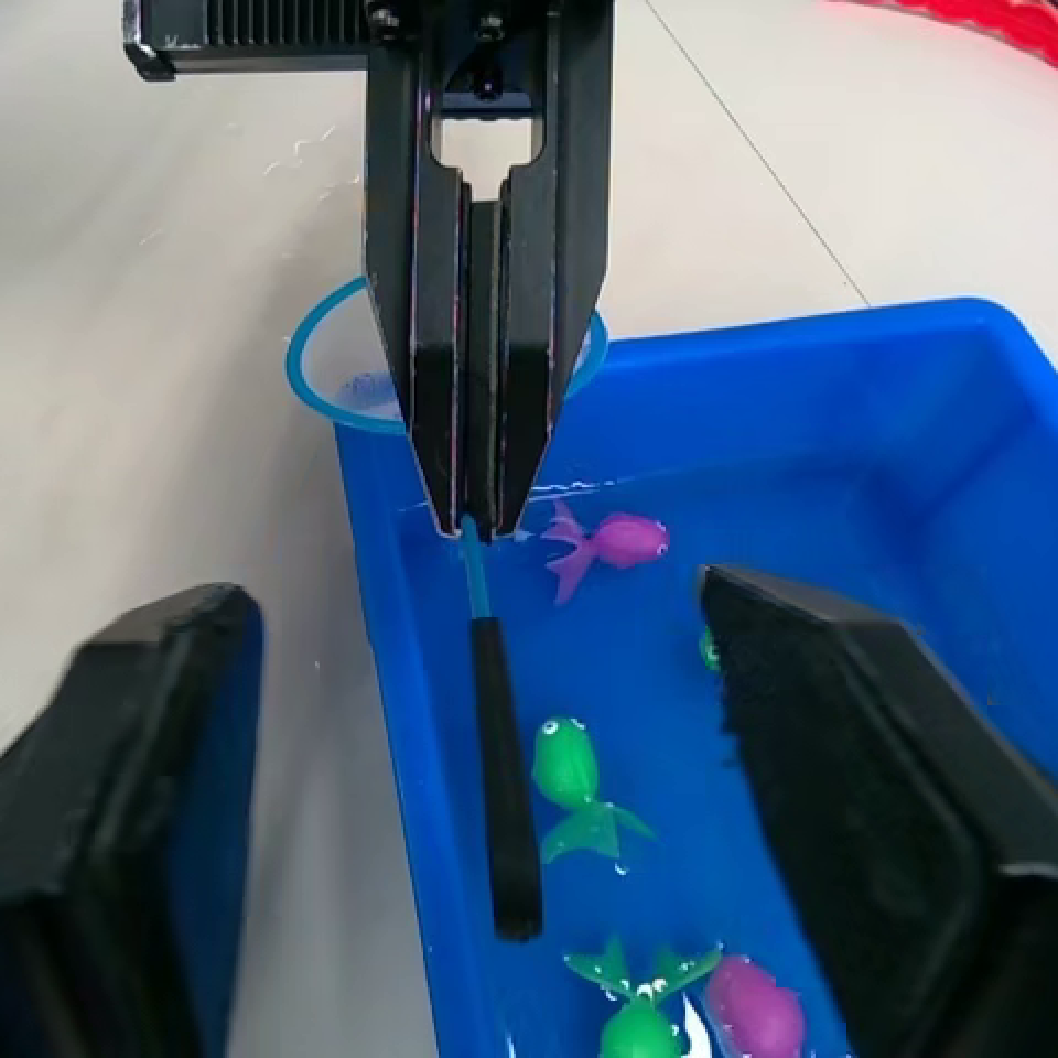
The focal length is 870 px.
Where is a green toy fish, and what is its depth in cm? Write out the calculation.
Location: (567, 772)
Endpoints: (583, 726), (598, 851)
Apparent size = √((598 − 583)² + (851 − 726)²) = 126 px
Real size ≈ 3.2 cm
Depth = focal length × real size / apparent size = 870 × 3.2 / 126 = 22.1 cm
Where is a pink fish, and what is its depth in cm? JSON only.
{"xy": [627, 541], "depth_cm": 25.9}
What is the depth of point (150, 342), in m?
0.331
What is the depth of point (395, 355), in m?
0.113
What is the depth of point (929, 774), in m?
0.059
